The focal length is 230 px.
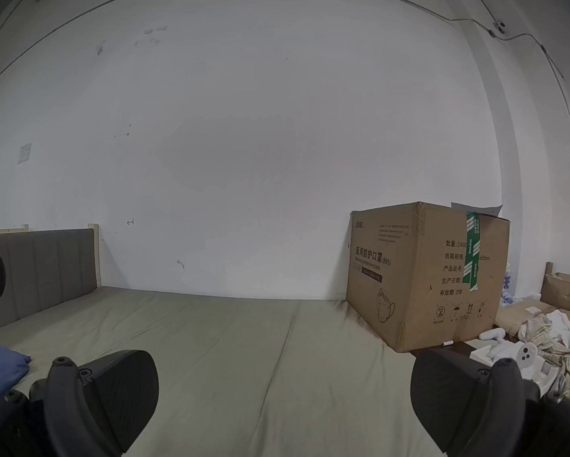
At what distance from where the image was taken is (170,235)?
1151 millimetres

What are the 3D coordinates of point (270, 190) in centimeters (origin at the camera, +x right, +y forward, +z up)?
(-7.4, 119.8, 20.3)

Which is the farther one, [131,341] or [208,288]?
[208,288]

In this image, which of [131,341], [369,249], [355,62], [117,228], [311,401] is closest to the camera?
[311,401]

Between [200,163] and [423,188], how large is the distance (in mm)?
1353

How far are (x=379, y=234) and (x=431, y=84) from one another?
1.422 metres

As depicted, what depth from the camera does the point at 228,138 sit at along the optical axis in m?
1.174

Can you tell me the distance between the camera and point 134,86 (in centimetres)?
110.8

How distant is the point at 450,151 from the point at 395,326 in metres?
1.368

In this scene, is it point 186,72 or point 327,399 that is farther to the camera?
point 186,72

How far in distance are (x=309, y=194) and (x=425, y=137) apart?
0.929 m

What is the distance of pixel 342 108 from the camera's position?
1.229 metres

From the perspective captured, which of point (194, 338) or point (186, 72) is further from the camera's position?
point (186, 72)

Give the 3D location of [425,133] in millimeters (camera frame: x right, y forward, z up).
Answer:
(949, 1284, 660)

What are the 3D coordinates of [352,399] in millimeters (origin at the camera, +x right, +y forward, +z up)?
(159, 411, -392)

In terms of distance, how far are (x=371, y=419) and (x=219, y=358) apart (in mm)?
439

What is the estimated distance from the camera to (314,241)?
122.1cm

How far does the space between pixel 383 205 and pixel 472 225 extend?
0.642 m

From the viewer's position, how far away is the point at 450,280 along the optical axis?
62.6 centimetres

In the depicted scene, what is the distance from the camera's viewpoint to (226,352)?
60.4 cm

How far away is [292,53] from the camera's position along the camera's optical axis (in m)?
1.201

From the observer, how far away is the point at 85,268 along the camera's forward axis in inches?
37.47

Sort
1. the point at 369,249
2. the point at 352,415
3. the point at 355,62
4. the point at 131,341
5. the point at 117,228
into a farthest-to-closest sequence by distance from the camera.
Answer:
the point at 355,62, the point at 117,228, the point at 369,249, the point at 131,341, the point at 352,415
